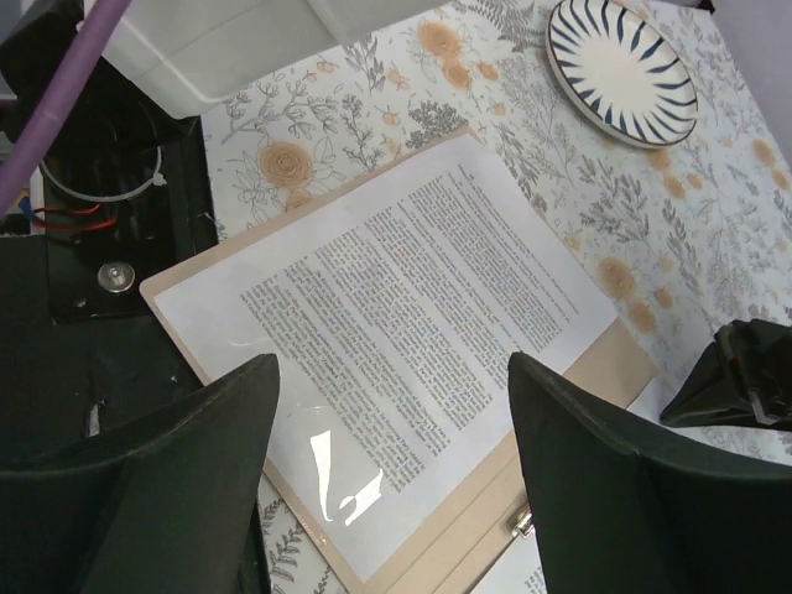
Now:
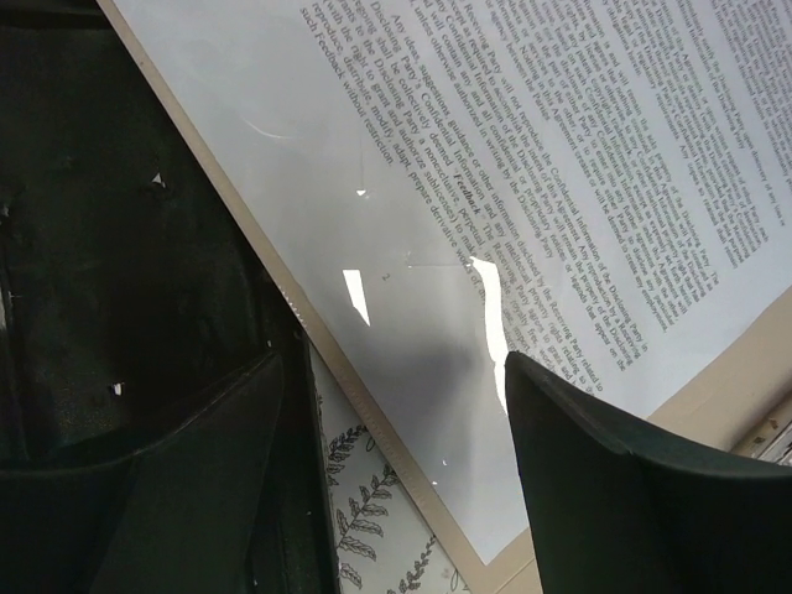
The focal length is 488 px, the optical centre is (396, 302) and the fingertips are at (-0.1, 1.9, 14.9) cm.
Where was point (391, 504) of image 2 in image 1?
[301, 546]
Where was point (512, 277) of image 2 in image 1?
[360, 409]
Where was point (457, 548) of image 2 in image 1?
[345, 574]
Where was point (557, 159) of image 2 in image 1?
[379, 344]
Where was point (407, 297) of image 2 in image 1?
[301, 424]
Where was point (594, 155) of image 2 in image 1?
[401, 339]
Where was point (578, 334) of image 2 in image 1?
[405, 437]
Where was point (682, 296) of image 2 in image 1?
[470, 409]
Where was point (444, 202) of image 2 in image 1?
[318, 374]
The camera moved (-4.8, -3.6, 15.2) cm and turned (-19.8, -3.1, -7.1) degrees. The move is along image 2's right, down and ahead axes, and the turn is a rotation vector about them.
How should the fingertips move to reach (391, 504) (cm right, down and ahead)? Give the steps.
In image 1: (301, 546)
Lens distortion: small
Corrected for the turn = (301, 546) rotated by (19.8, 3.1, 7.1) degrees = (320, 349)
Parallax in y = 349 - 504 = -155 px
Pixels from centre = 349 - 302 = 47 px
Depth = (focal length * move down - pixels from centre * move ahead) / parallax = (488 * (-3.6) - 47 * 15.2) / (-155) = (-1756.8 - 714.4) / (-155) = -2471.2 / (-155) = 15.9 cm
Right of the camera = (x - centre x) * depth / focal length = (391 - 396) * 15.9 / 488 = -0.2 cm
Down from the camera = (y - centre y) * depth / focal length = (504 - 302) * 15.9 / 488 = 6.6 cm
From the fingertips = (right, down, depth) - fingertips = (-0.2, 6.6, 15.9) - (-0.1, 1.9, 14.9) = (-0.1, 4.7, 1.0) cm
Would the fingertips close on that exact spot? no
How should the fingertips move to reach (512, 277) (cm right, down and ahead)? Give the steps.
In image 1: (360, 409)
Lens distortion: small
Corrected for the turn = (360, 409) rotated by (19.8, 3.1, 7.1) degrees = (385, 235)
Parallax in x = 385 - 512 = -127 px
Pixels from centre = 385 - 396 = -11 px
Depth = (focal length * move right - pixels from centre * move ahead) / parallax = (488 * (-4.8) - (-11) * 15.2) / (-127) = (-2342.4 - (-167.2)) / (-127) = -2175.2 / (-127) = 17.1 cm
Right of the camera = (x - centre x) * depth / focal length = (512 - 396) * 17.1 / 488 = 4.1 cm
Down from the camera = (y - centre y) * depth / focal length = (277 - 302) * 17.1 / 488 = -0.9 cm
From the fingertips = (right, down, depth) - fingertips = (4.1, -0.9, 17.1) - (-0.1, 1.9, 14.9) = (4.2, -2.8, 2.2) cm
Would the fingertips close on that exact spot? no
